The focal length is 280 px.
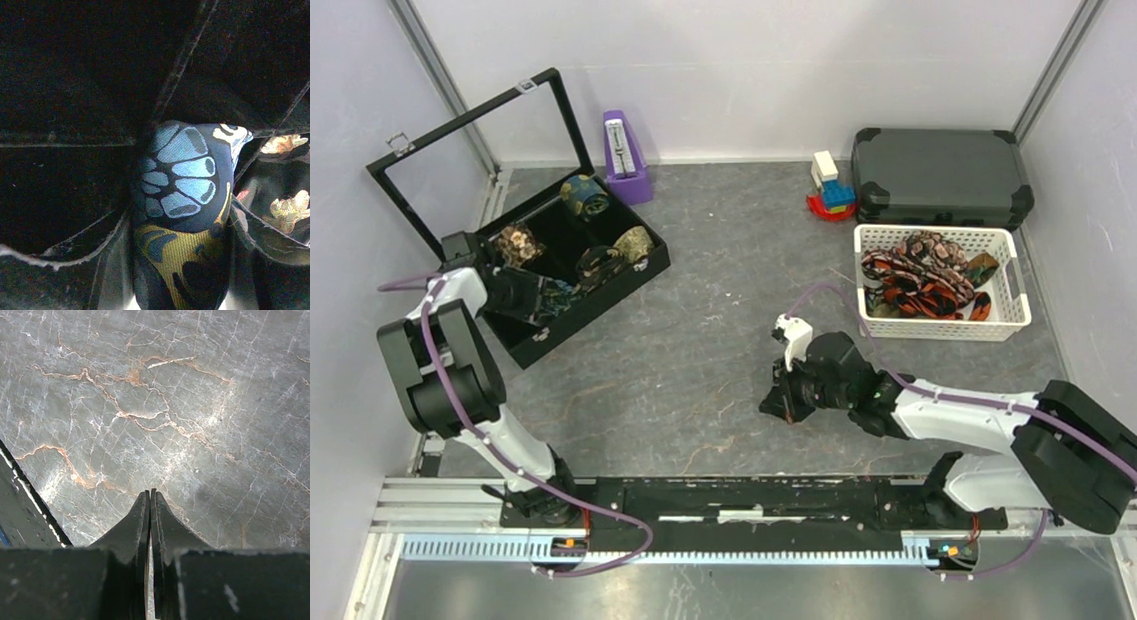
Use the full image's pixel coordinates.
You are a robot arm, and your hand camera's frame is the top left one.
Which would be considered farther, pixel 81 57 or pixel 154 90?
pixel 81 57

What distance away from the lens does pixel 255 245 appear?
83mm

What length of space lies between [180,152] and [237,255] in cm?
4.1

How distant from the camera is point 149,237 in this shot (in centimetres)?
10.2

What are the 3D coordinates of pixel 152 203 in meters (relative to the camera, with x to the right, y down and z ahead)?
(-0.001, 0.017, 0.099)

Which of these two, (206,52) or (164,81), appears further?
(206,52)

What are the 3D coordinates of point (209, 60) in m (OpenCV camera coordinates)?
(0.030, -0.052, 0.151)

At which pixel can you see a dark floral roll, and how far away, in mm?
[299, 194], 148 mm

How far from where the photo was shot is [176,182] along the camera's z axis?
3.77 inches

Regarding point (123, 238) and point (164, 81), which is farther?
point (123, 238)

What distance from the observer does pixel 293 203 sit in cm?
14.8

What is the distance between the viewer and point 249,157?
15.0 cm

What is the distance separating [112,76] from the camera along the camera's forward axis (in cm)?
9.2

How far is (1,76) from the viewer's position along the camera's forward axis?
82mm

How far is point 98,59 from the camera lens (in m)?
0.097

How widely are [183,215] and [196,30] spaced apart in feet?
0.195

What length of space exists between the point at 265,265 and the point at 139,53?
6.8cm

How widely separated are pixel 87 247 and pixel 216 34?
120mm
